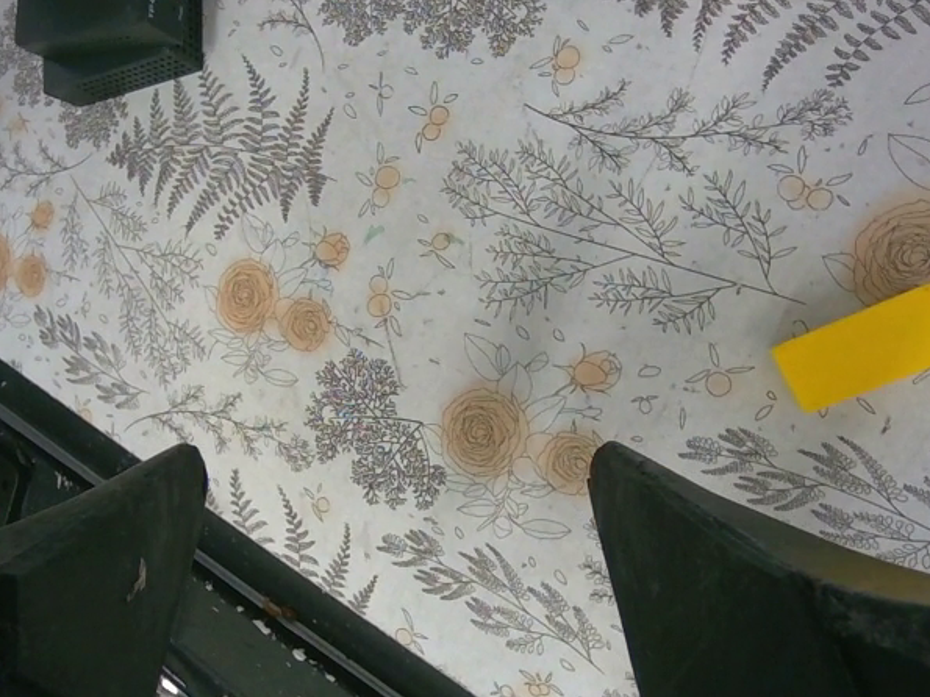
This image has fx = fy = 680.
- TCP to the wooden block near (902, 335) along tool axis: 0.06 metres.
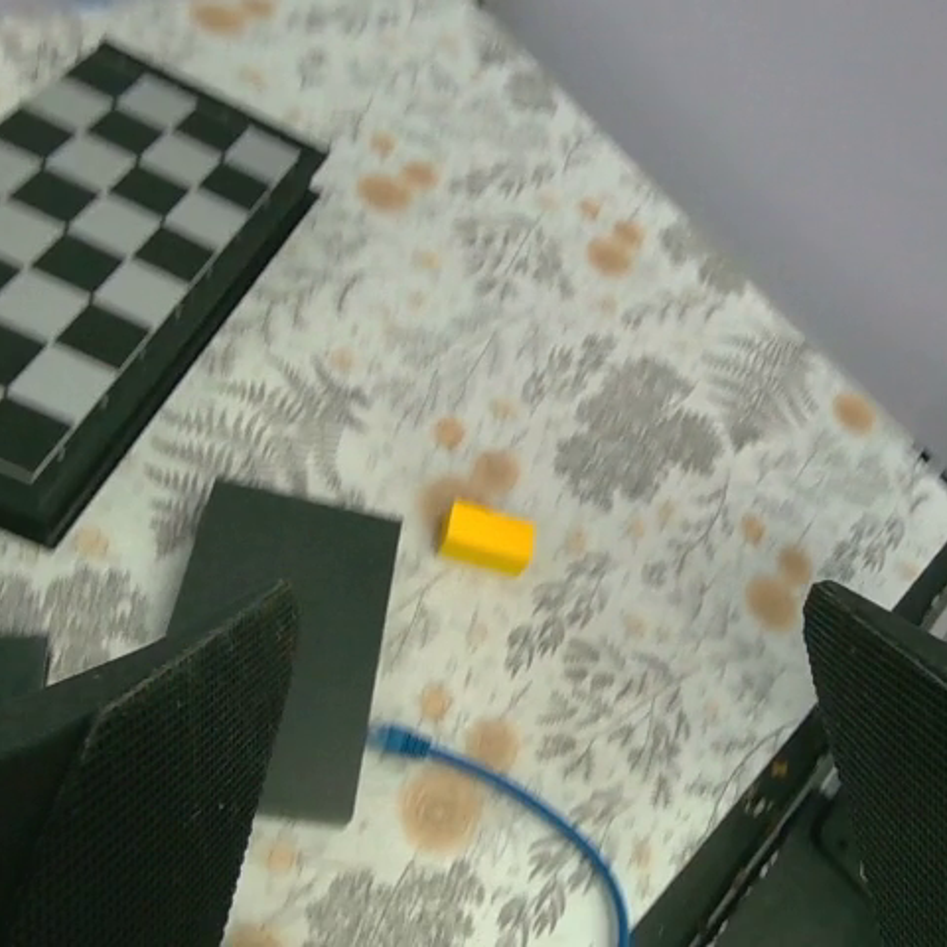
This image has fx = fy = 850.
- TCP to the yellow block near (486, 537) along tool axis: 0.20 metres.
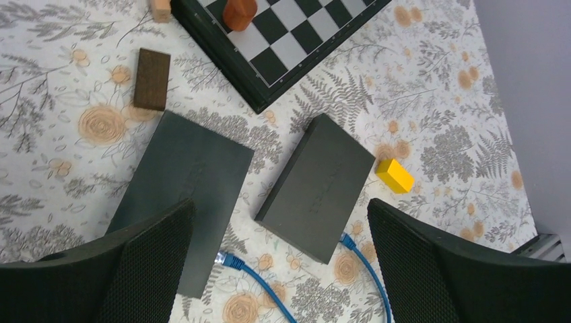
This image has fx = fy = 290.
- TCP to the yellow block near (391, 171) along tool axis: 0.17 metres.
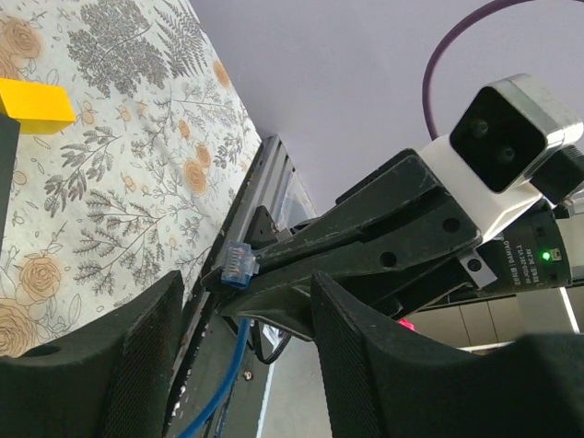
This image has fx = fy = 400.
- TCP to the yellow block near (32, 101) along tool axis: 0.13 metres.
